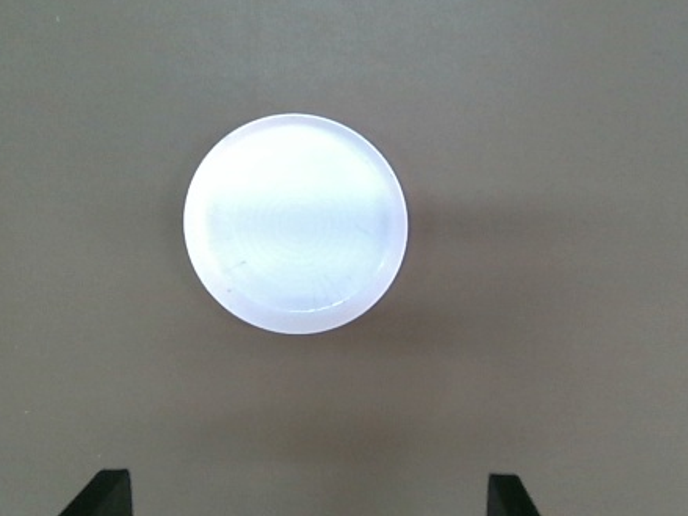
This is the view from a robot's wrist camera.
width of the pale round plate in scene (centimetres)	18.4
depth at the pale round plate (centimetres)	50.8
